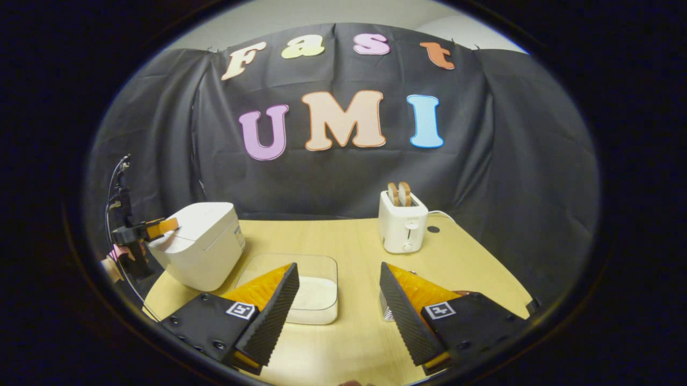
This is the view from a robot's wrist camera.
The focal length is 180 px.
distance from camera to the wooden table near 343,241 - 57.1 cm
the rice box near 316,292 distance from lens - 35.3 cm
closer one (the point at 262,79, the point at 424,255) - the point at 424,255
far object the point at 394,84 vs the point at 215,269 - the point at 394,84
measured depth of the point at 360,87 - 57.6 cm
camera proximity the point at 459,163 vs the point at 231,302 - the point at 231,302
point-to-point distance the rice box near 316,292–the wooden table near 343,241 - 24.4 cm
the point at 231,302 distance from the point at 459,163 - 89.8 cm
